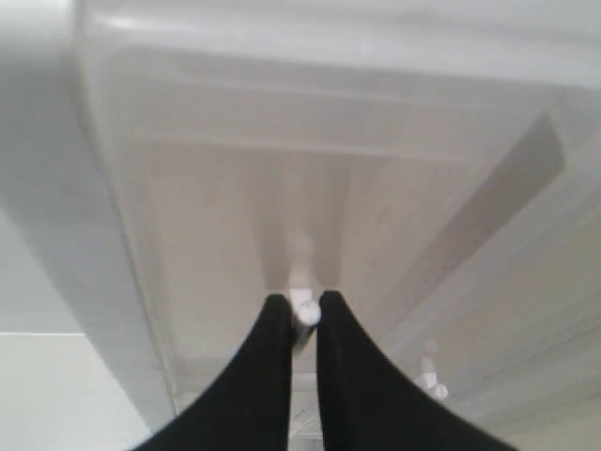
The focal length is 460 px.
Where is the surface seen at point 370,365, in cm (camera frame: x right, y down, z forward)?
(1.3, 2.9, 8.4)

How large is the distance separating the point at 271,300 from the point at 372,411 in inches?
1.88

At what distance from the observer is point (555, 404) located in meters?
0.270

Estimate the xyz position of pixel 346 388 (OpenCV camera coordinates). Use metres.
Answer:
(0.008, 0.030, 0.076)

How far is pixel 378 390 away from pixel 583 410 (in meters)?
0.241

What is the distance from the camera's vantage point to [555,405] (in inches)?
10.64

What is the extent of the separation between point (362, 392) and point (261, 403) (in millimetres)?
16

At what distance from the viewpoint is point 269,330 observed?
0.315 feet

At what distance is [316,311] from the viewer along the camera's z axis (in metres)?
0.103

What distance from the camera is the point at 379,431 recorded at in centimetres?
6.3

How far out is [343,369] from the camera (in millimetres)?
81

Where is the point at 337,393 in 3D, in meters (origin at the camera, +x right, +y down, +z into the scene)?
(0.006, 0.030, 0.074)

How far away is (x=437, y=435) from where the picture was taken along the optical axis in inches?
2.46

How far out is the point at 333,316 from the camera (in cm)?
9.8

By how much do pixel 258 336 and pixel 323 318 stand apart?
0.048 ft

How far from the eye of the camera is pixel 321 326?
0.326 ft
